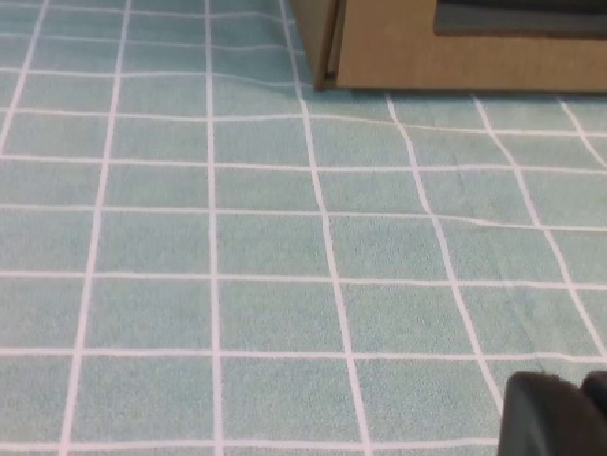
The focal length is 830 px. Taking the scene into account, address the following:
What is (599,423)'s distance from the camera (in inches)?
3.98

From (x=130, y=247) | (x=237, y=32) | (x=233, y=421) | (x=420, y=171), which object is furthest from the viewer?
(x=237, y=32)

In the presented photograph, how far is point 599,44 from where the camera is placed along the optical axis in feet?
1.454

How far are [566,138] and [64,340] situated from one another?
10.66 inches

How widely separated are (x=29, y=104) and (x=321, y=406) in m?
0.225

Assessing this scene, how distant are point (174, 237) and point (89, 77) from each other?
14.0 cm

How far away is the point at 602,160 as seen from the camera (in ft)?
1.358

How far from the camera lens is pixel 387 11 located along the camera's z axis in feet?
1.351

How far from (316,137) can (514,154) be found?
96mm

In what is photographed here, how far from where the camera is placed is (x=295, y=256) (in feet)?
1.091

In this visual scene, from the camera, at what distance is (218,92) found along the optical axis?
0.432 meters

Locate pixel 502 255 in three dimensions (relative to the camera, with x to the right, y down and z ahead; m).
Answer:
(0.081, 0.011, 0.347)

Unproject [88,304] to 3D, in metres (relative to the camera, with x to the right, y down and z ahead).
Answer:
(-0.078, 0.028, 0.298)

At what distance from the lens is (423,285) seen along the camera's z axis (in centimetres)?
32.7

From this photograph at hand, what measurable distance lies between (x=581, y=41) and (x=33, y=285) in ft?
0.988

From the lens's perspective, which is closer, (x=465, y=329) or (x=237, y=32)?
(x=465, y=329)

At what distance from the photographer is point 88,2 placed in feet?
1.650

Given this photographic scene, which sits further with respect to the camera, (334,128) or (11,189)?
(334,128)

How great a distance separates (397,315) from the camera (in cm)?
31.1

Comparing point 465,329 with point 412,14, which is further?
point 412,14

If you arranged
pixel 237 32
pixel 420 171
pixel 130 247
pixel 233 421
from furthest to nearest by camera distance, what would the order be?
pixel 237 32
pixel 420 171
pixel 130 247
pixel 233 421

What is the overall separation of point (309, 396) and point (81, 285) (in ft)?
0.318

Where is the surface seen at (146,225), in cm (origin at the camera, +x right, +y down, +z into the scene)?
(-6.4, -0.1, 33.8)
